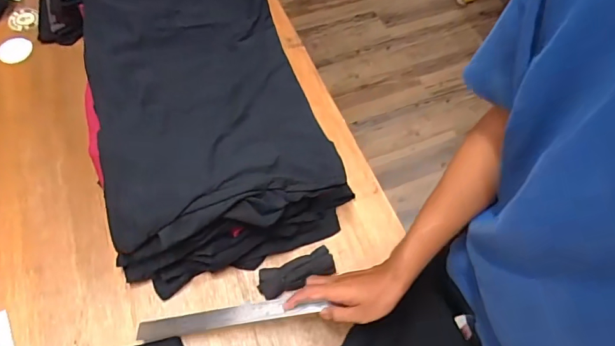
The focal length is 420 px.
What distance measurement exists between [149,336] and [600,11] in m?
0.668

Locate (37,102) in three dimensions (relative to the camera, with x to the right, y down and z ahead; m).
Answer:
(-0.548, -0.142, 0.856)

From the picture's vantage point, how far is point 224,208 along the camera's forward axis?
59.2cm

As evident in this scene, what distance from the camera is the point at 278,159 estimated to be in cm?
64.9

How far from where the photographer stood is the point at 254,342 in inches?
25.53

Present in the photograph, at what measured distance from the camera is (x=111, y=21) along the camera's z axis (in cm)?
73.3

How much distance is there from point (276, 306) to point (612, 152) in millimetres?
462

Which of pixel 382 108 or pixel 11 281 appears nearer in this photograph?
pixel 11 281

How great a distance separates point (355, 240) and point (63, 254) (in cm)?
49.3

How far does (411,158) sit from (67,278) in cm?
134.7

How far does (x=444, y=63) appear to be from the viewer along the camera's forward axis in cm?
201.8

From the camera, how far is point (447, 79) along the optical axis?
6.427ft

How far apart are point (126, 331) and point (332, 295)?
0.337m

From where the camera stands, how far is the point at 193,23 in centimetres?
78.4

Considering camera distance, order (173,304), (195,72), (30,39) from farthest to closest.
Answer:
(30,39)
(195,72)
(173,304)

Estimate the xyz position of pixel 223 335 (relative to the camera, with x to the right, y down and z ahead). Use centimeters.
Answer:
(-13.3, 25.8, 65.8)

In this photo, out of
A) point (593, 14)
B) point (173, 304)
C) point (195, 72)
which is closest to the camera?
point (593, 14)

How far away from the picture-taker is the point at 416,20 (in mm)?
2149

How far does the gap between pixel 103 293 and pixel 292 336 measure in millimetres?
311

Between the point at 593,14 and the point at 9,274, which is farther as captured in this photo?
the point at 9,274

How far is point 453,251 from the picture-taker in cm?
58.3

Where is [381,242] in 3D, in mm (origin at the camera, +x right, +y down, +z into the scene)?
(133, 125, 738)
